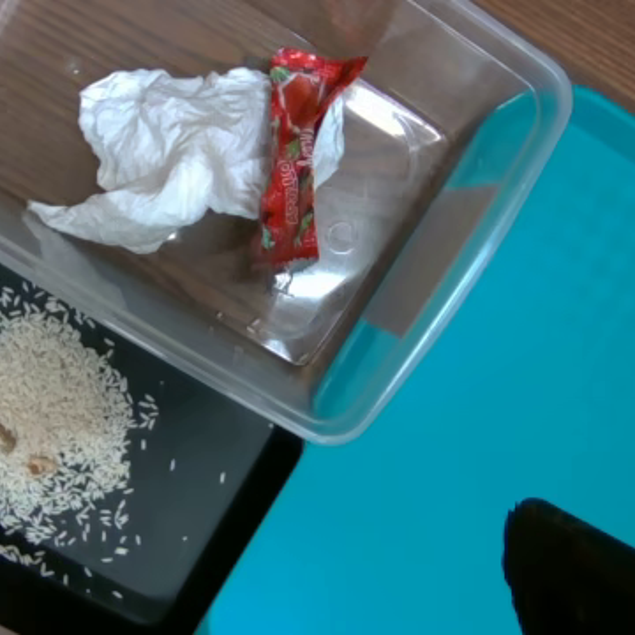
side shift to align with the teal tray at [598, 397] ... 0.221 m right.
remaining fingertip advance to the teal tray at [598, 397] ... 0.219 m.
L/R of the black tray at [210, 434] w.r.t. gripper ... Left.
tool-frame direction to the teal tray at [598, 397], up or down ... Down.
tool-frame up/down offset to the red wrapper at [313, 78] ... 0.054 m up.
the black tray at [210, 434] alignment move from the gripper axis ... 0.015 m left, 0.140 m down.
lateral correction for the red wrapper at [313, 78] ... Right.
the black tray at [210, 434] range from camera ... 0.342 m.
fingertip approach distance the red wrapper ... 0.256 m.
